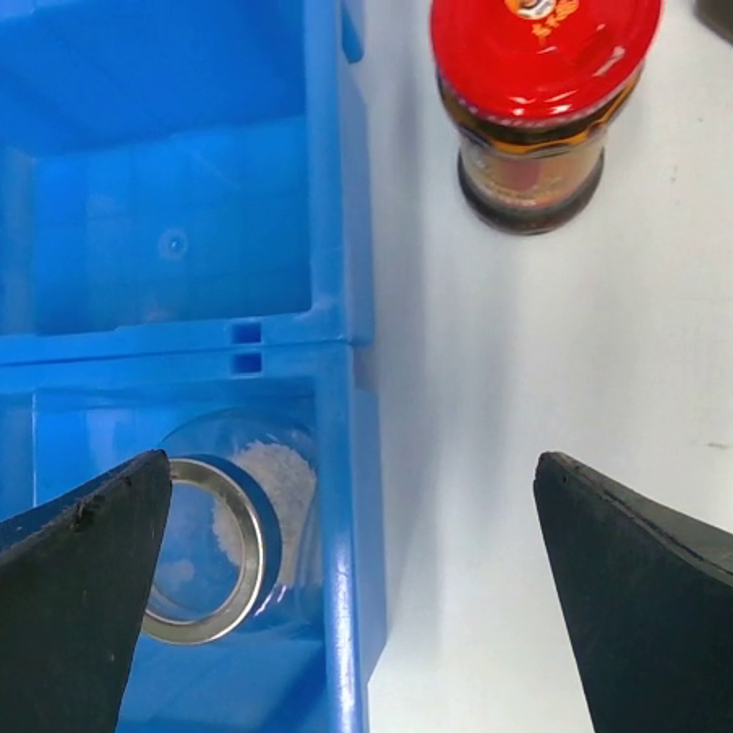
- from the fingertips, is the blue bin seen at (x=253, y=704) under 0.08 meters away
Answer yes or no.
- no
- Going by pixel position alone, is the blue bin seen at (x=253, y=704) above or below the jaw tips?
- below
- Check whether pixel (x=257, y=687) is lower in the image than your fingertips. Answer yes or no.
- yes
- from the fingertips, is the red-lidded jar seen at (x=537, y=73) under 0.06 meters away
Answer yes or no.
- no
